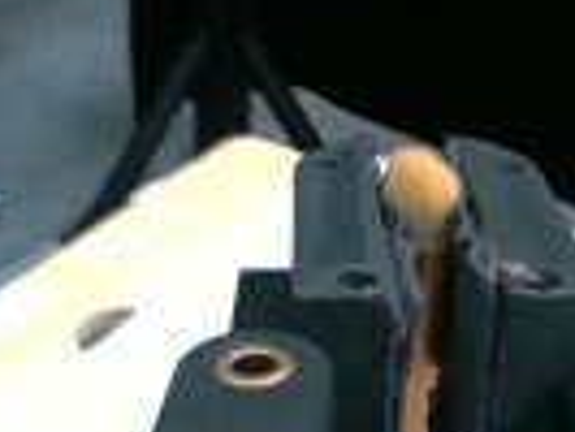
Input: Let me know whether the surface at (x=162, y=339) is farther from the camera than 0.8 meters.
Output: no
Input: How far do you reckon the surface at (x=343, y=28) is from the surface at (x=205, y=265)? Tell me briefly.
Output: Around 1.02 meters.
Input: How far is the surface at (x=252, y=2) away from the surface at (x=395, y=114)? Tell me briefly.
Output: I get 0.32 meters.
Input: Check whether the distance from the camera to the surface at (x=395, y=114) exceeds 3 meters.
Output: no
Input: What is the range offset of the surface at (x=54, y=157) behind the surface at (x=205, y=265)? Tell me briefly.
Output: Around 1.27 meters deeper.
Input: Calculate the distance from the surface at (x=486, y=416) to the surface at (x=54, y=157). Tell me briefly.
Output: Just about 1.86 meters.
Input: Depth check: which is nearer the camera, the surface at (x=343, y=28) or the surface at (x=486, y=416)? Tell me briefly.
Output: The surface at (x=486, y=416).
